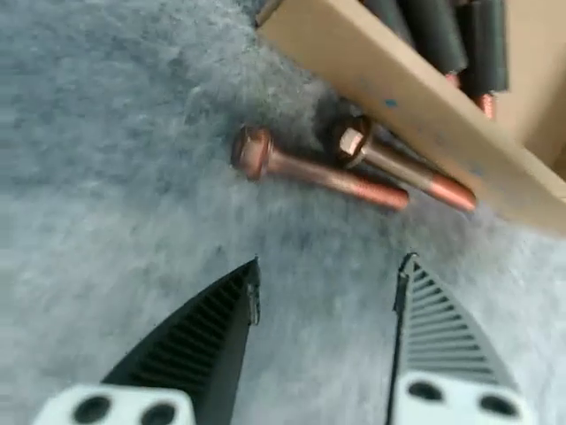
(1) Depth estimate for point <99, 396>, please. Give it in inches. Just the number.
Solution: 2.9
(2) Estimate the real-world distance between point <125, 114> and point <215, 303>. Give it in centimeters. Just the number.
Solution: 7.6
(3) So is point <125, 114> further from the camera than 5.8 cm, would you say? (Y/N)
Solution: Y
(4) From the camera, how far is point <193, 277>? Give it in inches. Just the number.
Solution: 6.1
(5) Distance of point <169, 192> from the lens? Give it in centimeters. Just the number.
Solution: 14.8
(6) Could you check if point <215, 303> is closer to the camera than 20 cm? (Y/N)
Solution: Y
